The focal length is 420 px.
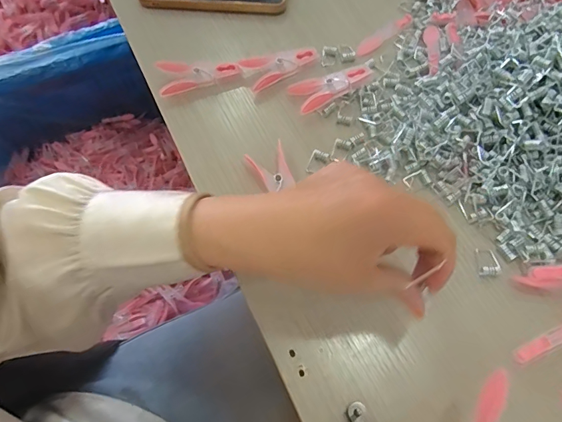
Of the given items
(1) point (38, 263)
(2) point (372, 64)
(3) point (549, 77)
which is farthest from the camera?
(2) point (372, 64)

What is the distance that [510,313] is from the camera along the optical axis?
0.30m

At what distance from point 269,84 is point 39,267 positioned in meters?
0.25

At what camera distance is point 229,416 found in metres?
0.44

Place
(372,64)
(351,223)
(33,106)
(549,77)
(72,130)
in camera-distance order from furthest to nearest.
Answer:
(72,130) → (33,106) → (372,64) → (549,77) → (351,223)

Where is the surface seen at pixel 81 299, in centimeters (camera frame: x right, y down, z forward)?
(-13.4, 6.0, 29.1)

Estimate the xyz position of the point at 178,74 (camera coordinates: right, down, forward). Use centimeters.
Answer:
(-9.4, -12.6, 39.4)

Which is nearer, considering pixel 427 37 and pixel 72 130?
pixel 427 37

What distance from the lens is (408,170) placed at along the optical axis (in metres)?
0.35

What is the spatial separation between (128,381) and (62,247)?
240 millimetres

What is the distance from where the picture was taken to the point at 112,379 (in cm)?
45.6

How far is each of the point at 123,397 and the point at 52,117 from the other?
76.5 centimetres

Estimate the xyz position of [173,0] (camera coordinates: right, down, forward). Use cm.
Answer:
(-11.0, -21.7, 44.1)

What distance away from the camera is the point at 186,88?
397 mm

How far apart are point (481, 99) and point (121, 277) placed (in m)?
0.32

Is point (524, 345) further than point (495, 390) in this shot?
Yes

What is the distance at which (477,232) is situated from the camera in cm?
32.8

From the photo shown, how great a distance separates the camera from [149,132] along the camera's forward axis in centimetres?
104.1

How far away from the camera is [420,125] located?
35.6cm

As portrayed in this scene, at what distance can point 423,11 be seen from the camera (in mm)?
445

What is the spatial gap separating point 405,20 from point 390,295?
31.9 cm

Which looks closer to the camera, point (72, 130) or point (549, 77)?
point (549, 77)

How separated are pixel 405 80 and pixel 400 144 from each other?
0.08 meters
